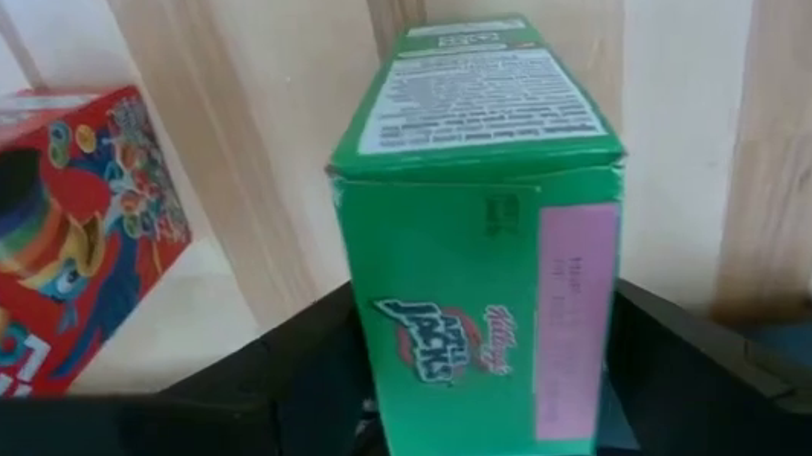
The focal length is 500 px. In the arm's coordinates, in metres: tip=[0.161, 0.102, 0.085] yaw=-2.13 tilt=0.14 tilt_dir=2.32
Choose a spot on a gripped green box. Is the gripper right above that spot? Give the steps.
Gripped green box: at (484, 243)
Where the gripper would land: (492, 298)
Error right in the image ≈ -0.003 m
Error up in the image ≈ 0.028 m
Image right, in the arm's axes = (cos(yaw), sin(yaw)) = (cos(-2.13), sin(-2.13)) = (-0.531, -0.848)
Image up, in the arm's axes = (-sin(yaw), cos(yaw)) = (0.848, -0.531)
Move = error right × image right + error up × image up = -0.003 × (-0.531, -0.848) + 0.028 × (0.848, -0.531) = (0.025, -0.012) m
Target = tip + move = (0.161, 0.102) + (0.025, -0.012) = (0.186, 0.090) m
Length of the move = √(0.025² + (-0.012)²) = 0.028 m
Lined up (within 0.02 m)? 0.028 ≥ 0.02, so no
